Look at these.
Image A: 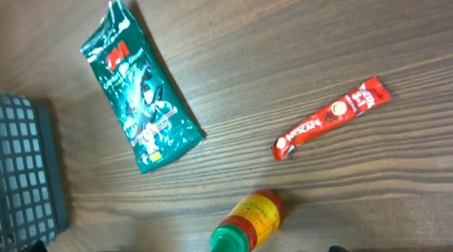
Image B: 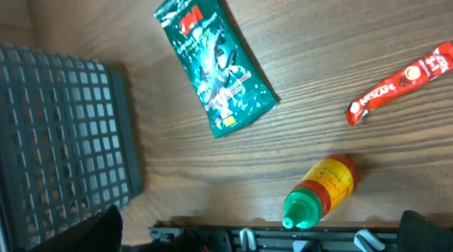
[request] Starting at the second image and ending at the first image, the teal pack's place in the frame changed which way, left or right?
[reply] Left.
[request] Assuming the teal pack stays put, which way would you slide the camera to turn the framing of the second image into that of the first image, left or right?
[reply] Right.
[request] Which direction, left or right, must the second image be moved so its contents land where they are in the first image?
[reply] Left.
